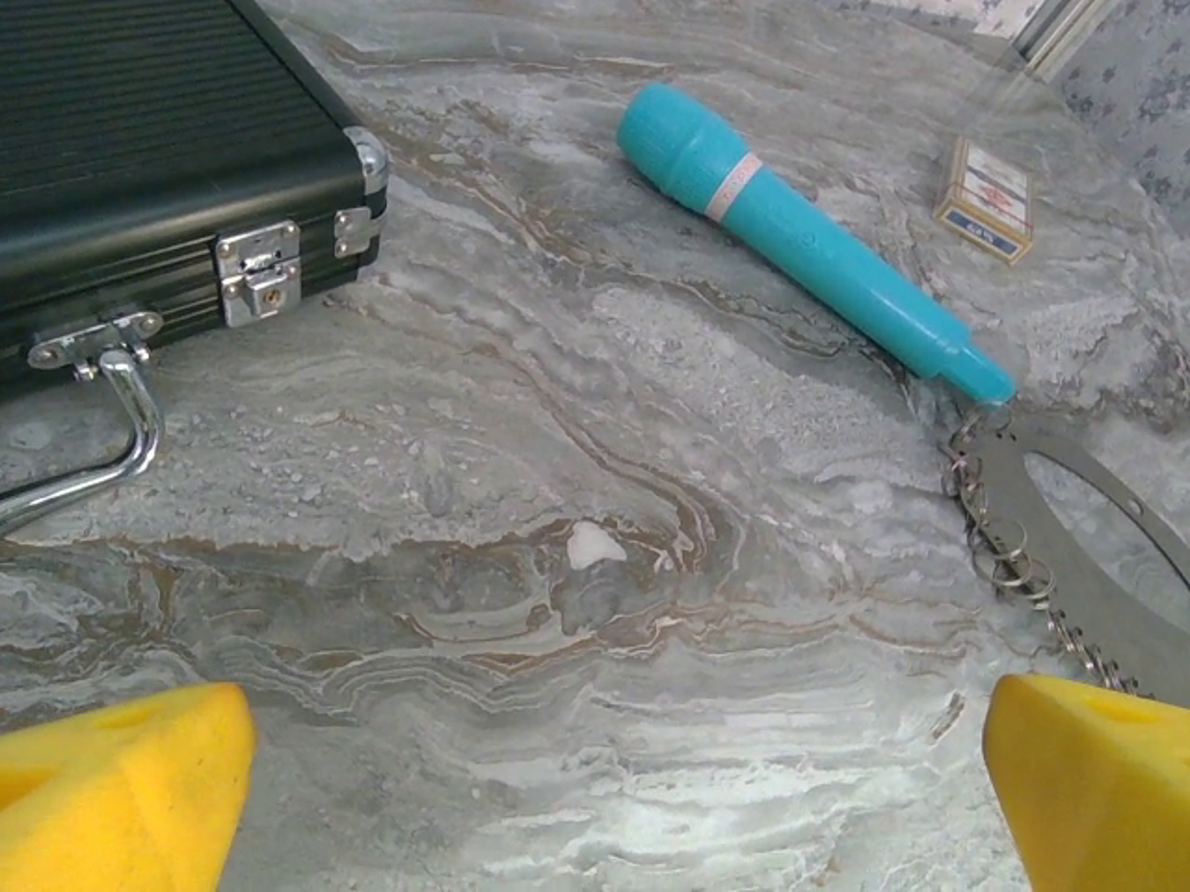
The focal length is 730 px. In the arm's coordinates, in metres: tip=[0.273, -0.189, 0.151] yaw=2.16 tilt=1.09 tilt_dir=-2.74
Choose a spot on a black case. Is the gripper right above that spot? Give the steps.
Black case: at (192, 184)
Spot straight below the gripper: (450, 846)
Gap right in the image ≈ -0.105 m
Gap up in the image ≈ 0.157 m
Image right, in the arm's axes = (cos(yaw), sin(yaw)) = (cos(2.16), sin(2.16)) = (-0.556, 0.831)
Image up, in the arm's axes = (-sin(yaw), cos(yaw)) = (-0.831, -0.556)
Move = gap right × image right + gap up × image up = -0.105 × (-0.556, 0.831) + 0.157 × (-0.831, -0.556) = (-0.072, -0.175) m
New position = tip + move = (0.273, -0.189) + (-0.072, -0.175) = (0.201, -0.364) m
Distance to move = √((-0.072)² + (-0.175)²) = 0.189 m
Lined up (within 0.02 m)? 0.189 ≥ 0.02, so no
